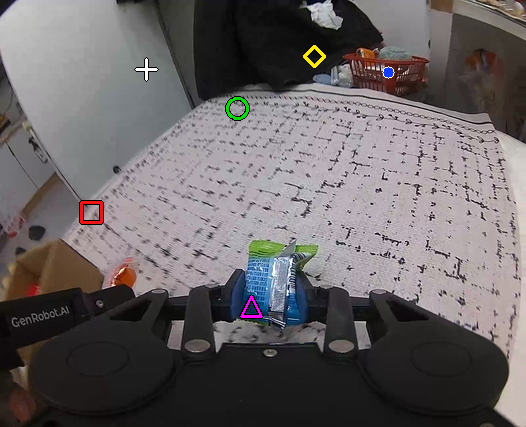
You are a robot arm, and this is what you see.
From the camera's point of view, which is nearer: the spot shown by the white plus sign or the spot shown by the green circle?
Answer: spot shown by the green circle
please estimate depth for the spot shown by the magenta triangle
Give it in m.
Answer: 0.120
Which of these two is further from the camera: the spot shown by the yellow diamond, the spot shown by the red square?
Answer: spot shown by the yellow diamond
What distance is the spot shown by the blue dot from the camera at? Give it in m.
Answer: 0.359
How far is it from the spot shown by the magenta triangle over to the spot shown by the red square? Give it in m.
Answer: 0.389
